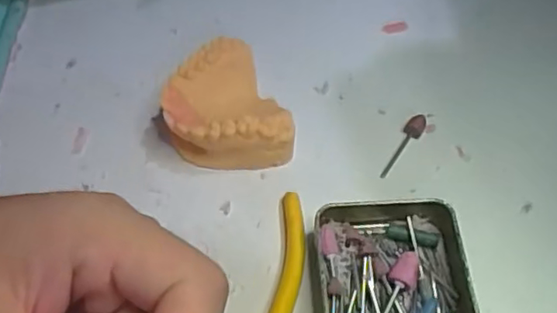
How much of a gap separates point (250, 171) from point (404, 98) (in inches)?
4.01

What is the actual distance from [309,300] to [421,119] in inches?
4.80

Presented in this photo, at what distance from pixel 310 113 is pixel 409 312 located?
0.127 metres

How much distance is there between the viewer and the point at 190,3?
0.381 metres

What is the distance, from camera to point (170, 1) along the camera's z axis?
1.258ft

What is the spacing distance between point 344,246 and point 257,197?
2.16 inches

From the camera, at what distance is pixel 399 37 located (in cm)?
36.6

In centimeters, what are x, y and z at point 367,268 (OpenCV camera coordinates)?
(4.1, 5.2, 26.7)

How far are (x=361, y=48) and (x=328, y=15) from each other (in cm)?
3.4

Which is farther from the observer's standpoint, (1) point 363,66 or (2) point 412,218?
(1) point 363,66

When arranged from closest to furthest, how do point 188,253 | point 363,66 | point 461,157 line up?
point 188,253, point 461,157, point 363,66

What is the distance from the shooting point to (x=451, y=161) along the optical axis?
314 mm

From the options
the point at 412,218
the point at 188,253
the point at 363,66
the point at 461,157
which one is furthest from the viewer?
the point at 363,66

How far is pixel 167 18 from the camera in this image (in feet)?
1.224

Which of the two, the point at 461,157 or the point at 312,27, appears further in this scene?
the point at 312,27

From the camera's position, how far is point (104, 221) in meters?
0.165

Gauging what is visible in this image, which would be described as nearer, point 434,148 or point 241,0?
point 434,148

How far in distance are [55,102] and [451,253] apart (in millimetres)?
230

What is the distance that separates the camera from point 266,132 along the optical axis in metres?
0.287

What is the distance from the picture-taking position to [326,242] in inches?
10.64

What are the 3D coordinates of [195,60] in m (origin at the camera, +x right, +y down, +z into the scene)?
(-0.044, -0.051, 0.310)

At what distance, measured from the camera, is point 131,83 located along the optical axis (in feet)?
1.107

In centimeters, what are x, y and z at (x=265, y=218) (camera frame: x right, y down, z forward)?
(-0.7, 3.2, 29.1)
